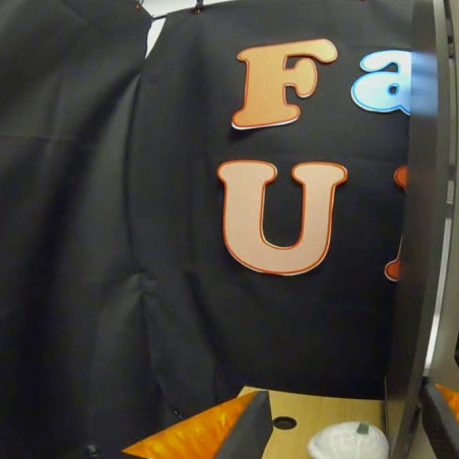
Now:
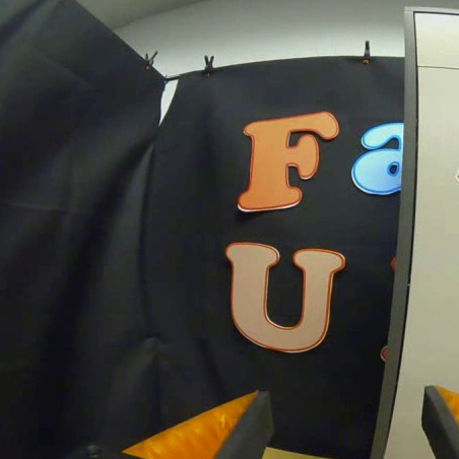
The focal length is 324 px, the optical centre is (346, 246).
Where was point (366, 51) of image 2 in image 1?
out of view
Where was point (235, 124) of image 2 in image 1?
[228, 51]
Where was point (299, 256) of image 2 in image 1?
[298, 170]
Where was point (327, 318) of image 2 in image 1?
[329, 234]
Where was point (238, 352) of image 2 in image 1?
[231, 285]
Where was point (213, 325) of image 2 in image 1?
[203, 257]
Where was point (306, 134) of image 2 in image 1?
[303, 58]
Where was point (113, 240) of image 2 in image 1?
[95, 168]
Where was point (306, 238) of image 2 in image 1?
[305, 152]
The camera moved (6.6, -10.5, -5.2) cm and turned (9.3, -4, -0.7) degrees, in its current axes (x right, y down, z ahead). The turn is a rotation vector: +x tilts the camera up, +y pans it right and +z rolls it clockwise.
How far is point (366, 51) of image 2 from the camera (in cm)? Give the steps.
Match in image 1: out of view, so can't triangulate
Depth by eye ≈ 101.7 cm
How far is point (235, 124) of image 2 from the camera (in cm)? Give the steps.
Match in image 1: (228, 51)
Lens distortion: too large to triangulate
Depth by eye ≈ 95.7 cm
